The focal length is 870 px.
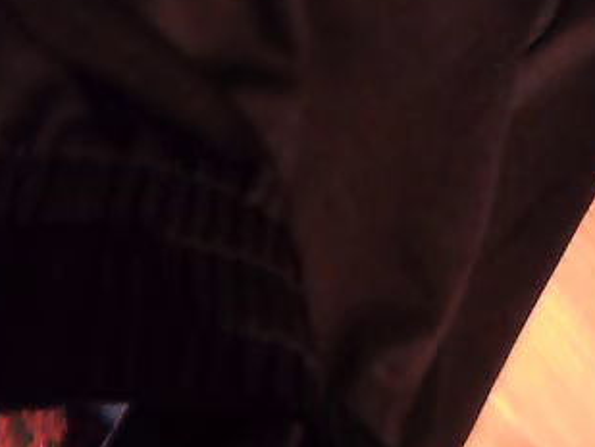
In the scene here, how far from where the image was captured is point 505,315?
1.030 ft

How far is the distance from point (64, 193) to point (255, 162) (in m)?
0.058

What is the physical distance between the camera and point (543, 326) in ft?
1.093

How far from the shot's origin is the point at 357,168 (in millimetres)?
266

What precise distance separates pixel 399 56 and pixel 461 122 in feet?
0.100

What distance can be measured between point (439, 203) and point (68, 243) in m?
0.127

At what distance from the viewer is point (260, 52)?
24.7cm

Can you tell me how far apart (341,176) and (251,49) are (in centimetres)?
4.7

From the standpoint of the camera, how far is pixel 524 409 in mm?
334

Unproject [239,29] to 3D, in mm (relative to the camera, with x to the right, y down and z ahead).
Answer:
(-16, -54, 243)

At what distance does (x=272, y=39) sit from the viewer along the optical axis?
24.9 centimetres

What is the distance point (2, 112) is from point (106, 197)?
0.033 meters

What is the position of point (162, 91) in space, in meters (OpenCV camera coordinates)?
(-0.035, -0.035, 0.229)

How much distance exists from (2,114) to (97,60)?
0.027 m

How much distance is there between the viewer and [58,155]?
8.47 inches

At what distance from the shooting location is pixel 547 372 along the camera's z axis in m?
0.337

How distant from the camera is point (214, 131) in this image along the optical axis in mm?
237

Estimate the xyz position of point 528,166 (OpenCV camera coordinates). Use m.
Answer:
(0.081, -0.020, 0.309)
